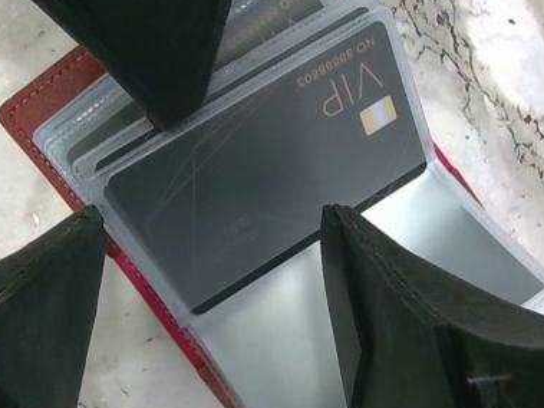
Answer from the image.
Operator: Let me know the depth of the red card holder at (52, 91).
Robot: 174 millimetres
Operator: How much left-right adjustment before the fingers are lined up with the red card holder?
Robot: left: 52 millimetres
Operator: How far is the credit card at (224, 200) from the end effector fingertips?
Robot: 6 millimetres
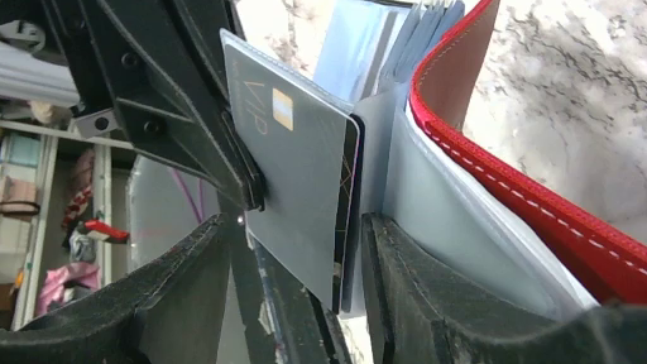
Operator: Let me know the depth of the red card holder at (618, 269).
Robot: 89 millimetres
Operator: How much left-right adjustment before the fingers are lined up with the red card holder?
Robot: right: 61 millimetres
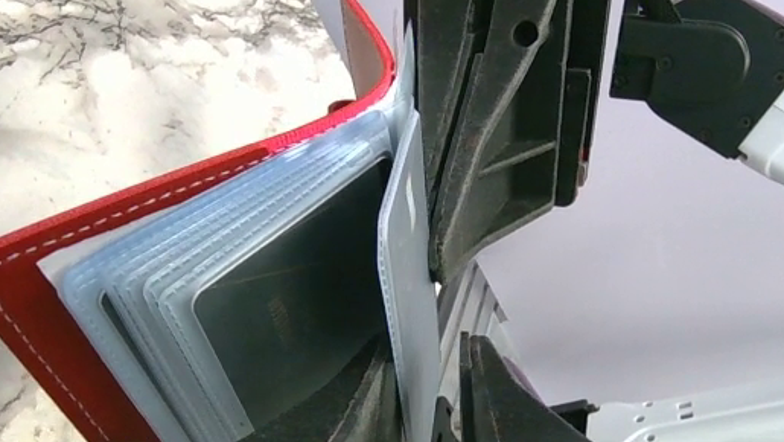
Operator: Let me know the depth of the red card holder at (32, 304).
Robot: 108 millimetres
Operator: How much left-right adjustment before the fingers are lined up with the red card holder?
Robot: left: 71 millimetres
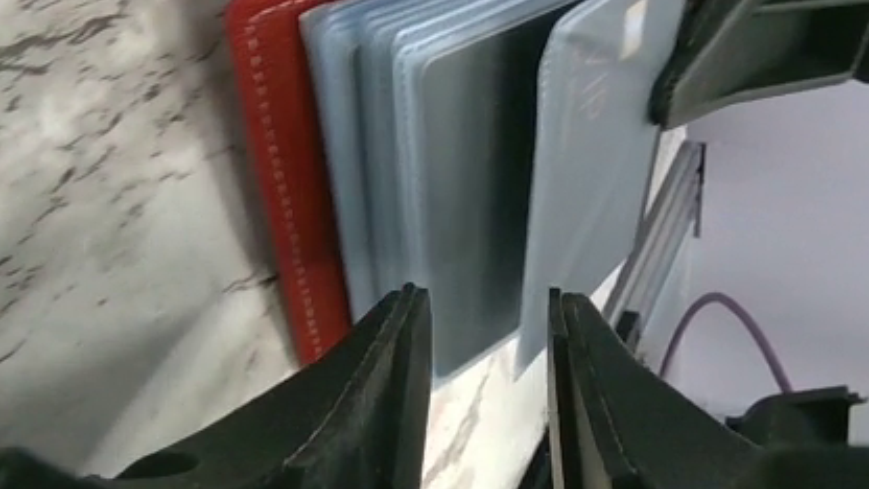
Operator: Let me know the depth of the red card holder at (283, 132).
Robot: 143 millimetres
Operator: How much left-right adjustment before the fingers are lined up with the red card holder?
Robot: left: 36 millimetres
